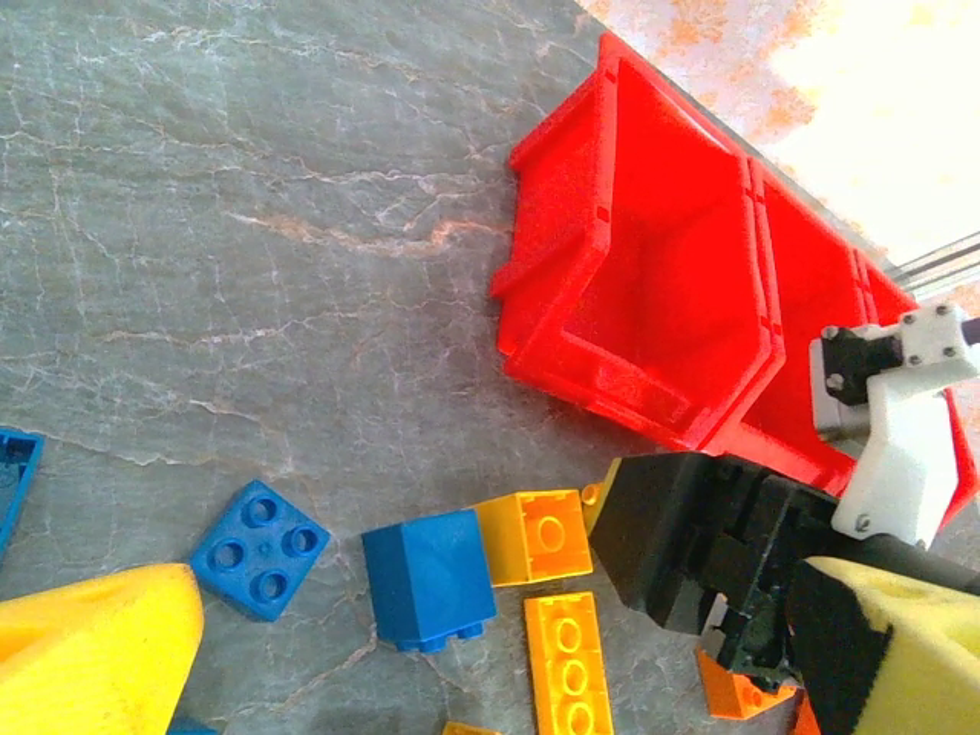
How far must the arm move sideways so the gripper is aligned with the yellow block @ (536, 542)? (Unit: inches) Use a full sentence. In the left-right direction, the yellow block @ (536, 542) is displaced from the claw by 0.7in to the right.
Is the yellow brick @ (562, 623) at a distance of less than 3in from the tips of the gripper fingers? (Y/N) N.
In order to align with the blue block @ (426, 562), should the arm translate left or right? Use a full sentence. To grasp the blue block @ (426, 562), the jaws have to slide left.
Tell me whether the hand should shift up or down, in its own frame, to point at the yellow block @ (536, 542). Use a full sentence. In gripper coordinates, the vertical direction toward the yellow block @ (536, 542) is down.
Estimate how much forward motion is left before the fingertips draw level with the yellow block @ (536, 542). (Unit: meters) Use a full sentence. The axial distance from the jaws to the yellow block @ (536, 542) is 0.102m.
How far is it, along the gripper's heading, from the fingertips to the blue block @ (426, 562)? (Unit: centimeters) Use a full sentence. Looking down the gripper's axis, the fingertips are behind the blue block @ (426, 562) by 8.4cm.
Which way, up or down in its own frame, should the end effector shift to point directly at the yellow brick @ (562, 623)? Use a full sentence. For pointing at the yellow brick @ (562, 623), the required vertical shift in the gripper frame is down.
